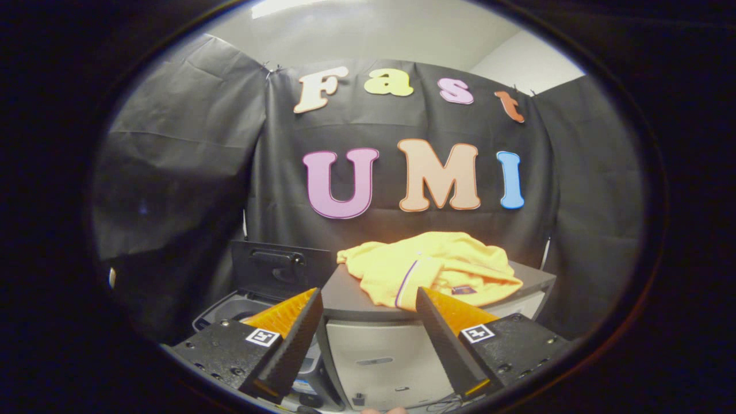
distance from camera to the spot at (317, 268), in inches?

Around 19.1 inches.

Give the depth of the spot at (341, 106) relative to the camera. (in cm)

Around 65.5 centimeters.

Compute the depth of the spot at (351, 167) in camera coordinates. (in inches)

Around 27.0 inches.

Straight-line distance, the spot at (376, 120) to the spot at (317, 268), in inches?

Around 25.3 inches.

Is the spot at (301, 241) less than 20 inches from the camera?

No.

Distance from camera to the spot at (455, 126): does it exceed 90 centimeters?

No.

